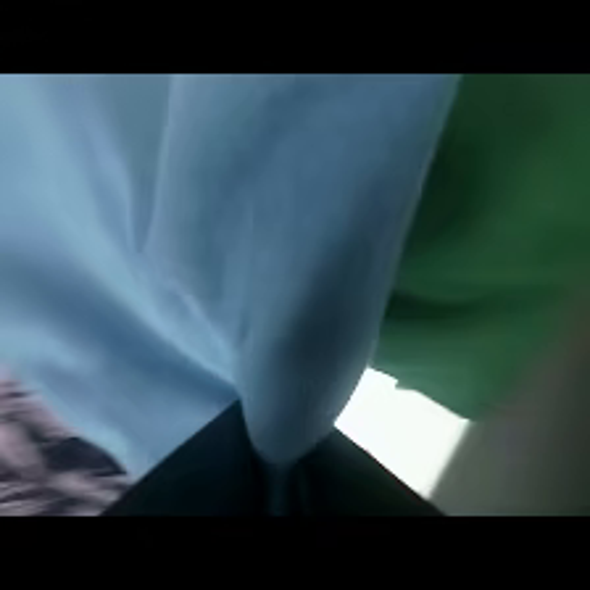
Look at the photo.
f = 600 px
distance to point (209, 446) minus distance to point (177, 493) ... 2.2 cm.
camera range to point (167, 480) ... 10.7 cm.
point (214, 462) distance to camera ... 11.6 cm.
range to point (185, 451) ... 12.0 cm.
